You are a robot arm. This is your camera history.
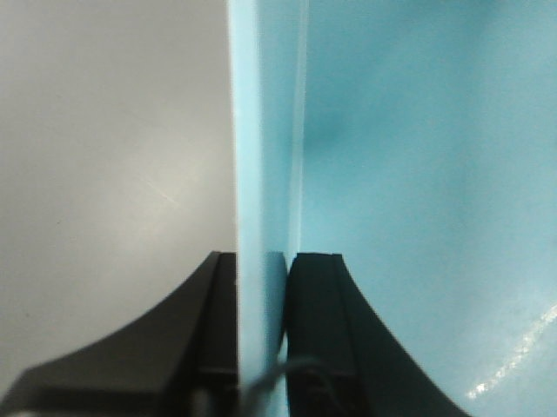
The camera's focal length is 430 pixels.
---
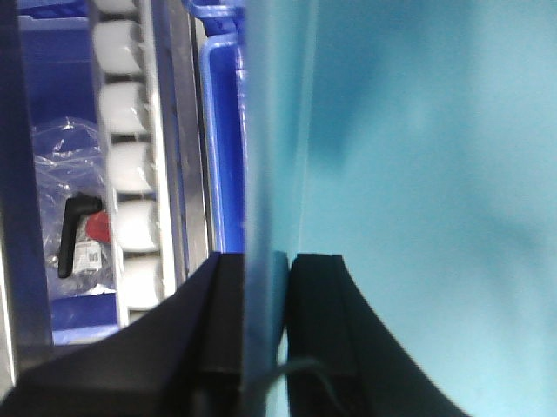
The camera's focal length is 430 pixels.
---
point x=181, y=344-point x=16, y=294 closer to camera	point x=181, y=344
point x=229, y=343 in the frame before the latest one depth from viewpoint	8 centimeters
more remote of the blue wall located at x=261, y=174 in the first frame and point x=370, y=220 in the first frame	point x=370, y=220 in the first frame
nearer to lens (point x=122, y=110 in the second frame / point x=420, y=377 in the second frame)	point x=420, y=377 in the second frame
